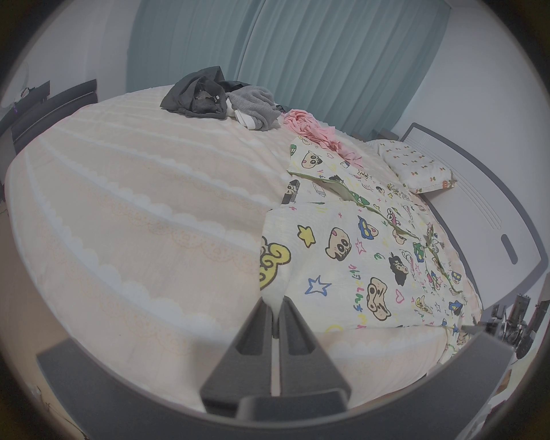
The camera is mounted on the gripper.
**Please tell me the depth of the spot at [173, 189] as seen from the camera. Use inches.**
Around 5.9in

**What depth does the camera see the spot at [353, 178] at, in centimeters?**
Around 32.1cm

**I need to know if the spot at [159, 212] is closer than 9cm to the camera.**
No

